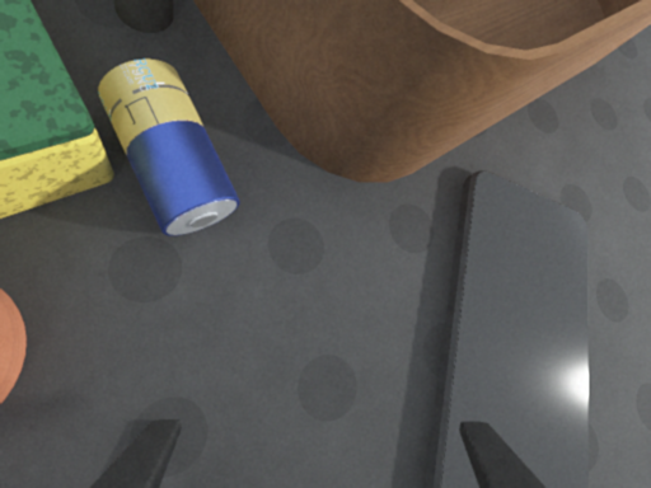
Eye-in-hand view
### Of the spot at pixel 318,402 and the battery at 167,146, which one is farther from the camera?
the spot at pixel 318,402

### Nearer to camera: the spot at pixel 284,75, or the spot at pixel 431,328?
the spot at pixel 284,75

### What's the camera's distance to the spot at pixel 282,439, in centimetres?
12.6 cm

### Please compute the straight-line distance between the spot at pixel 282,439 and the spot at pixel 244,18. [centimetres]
14.5 cm

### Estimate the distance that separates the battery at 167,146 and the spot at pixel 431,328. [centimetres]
11.8 cm

